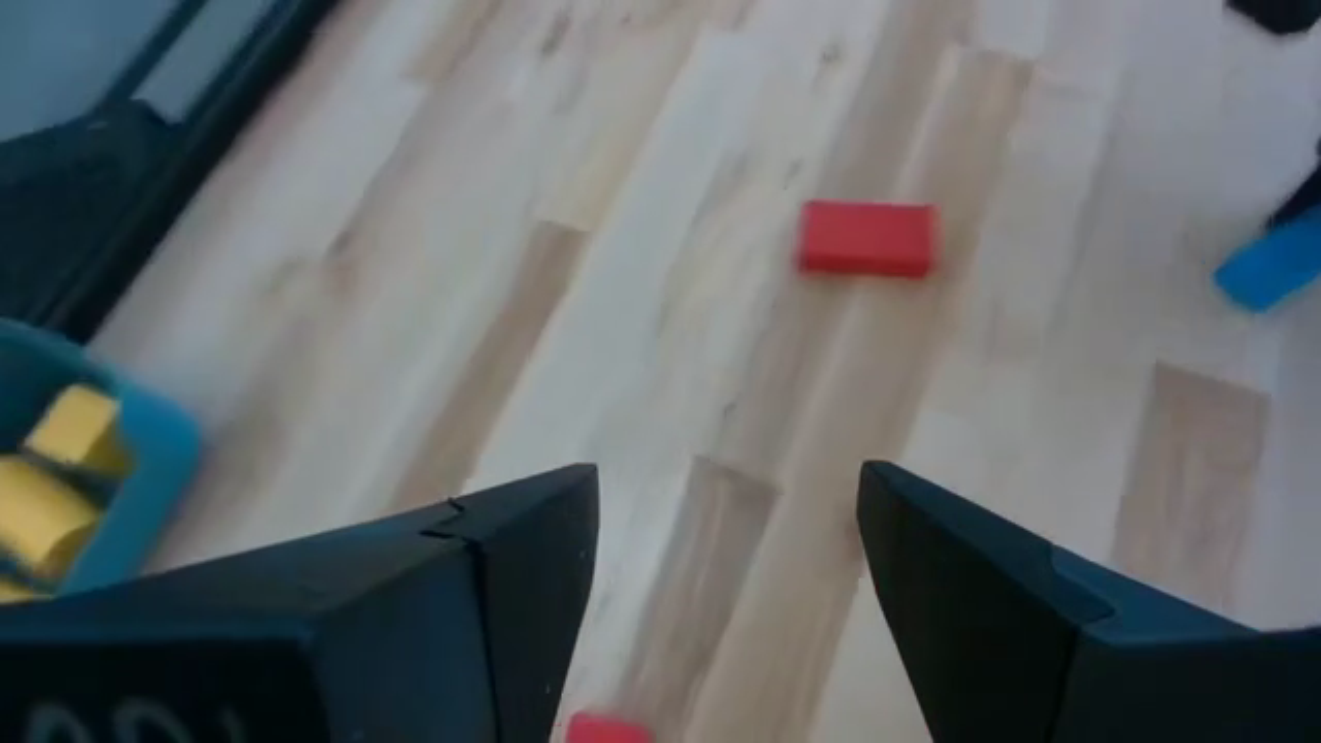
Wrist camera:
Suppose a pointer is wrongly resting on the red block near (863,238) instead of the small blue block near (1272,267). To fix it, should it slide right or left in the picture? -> Right
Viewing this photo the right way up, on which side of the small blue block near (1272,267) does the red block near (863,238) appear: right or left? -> Left
